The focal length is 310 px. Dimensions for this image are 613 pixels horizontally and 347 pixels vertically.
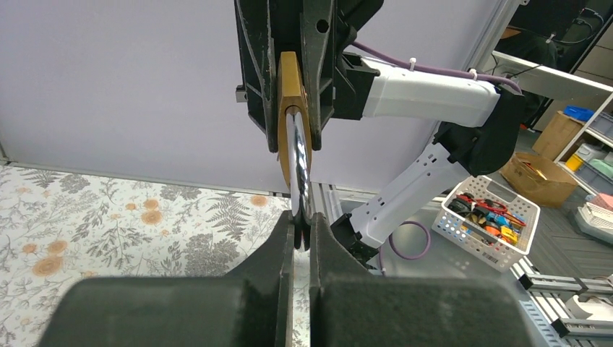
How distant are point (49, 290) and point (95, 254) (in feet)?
0.27

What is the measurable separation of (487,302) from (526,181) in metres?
3.39

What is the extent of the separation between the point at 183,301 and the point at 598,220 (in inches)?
137.92

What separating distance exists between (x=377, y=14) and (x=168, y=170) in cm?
60.8

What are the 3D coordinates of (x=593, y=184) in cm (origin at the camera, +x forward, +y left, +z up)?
(303.4, -282.1, -7.7)

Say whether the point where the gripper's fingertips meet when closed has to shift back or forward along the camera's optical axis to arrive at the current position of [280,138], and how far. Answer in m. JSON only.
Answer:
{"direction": "forward", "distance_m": 0.021}

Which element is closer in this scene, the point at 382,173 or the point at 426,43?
the point at 426,43

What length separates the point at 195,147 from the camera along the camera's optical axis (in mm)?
762

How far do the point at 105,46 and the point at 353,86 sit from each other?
55.4 centimetres

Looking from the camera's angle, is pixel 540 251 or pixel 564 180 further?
pixel 564 180

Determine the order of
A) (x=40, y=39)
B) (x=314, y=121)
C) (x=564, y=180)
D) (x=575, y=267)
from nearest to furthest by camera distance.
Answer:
(x=314, y=121)
(x=40, y=39)
(x=575, y=267)
(x=564, y=180)

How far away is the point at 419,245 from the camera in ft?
2.51

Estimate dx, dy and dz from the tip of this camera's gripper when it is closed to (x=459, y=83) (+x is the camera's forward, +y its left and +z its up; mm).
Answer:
(224, -185, 132)

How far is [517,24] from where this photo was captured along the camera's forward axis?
739mm

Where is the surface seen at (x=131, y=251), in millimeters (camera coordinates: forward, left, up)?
(570, 327, -139)

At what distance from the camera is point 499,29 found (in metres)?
0.64

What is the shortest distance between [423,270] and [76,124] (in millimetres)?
852

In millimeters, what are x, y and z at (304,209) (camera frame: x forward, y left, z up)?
(129, 1, -13)

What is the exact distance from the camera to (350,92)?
324 millimetres

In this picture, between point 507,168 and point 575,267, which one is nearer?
point 575,267

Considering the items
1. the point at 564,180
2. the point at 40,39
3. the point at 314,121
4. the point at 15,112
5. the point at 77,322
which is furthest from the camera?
the point at 564,180

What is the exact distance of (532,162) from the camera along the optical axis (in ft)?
9.97

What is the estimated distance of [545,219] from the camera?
2.56 meters

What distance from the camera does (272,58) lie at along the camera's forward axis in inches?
7.65

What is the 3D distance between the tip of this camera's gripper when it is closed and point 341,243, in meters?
0.40

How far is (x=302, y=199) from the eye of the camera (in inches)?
5.14

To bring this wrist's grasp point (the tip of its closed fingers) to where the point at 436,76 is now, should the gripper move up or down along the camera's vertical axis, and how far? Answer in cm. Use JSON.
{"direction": "up", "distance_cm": 14.0}
